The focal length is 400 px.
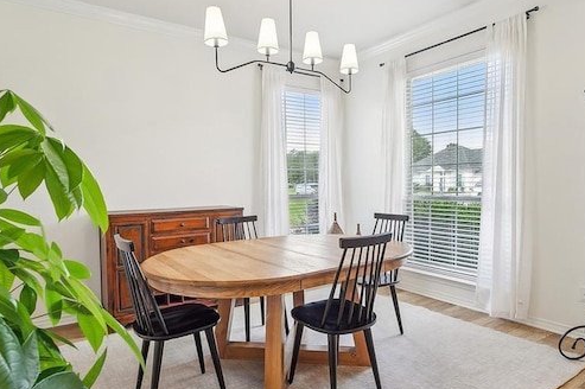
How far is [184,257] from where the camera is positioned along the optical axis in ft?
7.89

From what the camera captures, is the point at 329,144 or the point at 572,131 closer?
the point at 572,131

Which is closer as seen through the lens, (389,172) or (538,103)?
(538,103)

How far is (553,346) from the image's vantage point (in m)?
2.77

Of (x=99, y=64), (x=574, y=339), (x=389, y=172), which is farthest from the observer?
(x=389, y=172)

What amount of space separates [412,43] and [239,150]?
7.04ft

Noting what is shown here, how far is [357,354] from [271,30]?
2090 millimetres

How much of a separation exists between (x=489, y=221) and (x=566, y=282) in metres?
0.72

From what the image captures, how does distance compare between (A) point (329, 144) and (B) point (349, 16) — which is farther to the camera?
(A) point (329, 144)

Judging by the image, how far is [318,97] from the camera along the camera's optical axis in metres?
4.88

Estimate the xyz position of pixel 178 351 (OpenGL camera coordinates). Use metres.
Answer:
(-0.80, -1.10, -2.80)

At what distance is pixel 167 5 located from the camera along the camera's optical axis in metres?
3.49

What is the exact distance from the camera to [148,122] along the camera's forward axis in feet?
12.6

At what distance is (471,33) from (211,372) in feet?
11.6

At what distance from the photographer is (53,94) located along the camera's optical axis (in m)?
3.42

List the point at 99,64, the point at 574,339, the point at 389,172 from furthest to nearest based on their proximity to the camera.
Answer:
the point at 389,172, the point at 99,64, the point at 574,339

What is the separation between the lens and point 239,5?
3.48 m

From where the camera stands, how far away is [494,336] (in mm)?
2967

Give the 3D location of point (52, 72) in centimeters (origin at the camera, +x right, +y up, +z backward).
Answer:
(-201, 102, -341)

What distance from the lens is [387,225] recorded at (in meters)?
3.92

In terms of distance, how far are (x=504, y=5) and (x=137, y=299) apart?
3578 millimetres

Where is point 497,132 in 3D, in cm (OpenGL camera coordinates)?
(172, 52, -333)

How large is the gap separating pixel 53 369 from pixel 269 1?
3344 mm
